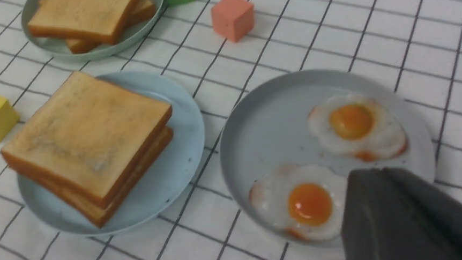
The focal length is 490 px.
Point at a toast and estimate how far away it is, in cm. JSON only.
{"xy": [80, 145], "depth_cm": 45.3}
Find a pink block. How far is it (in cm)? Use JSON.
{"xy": [232, 11], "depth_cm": 56.3}
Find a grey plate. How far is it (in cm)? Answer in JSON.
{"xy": [268, 140], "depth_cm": 48.0}
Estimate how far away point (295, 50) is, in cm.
55.5
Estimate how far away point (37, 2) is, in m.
0.668
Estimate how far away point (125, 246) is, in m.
0.436
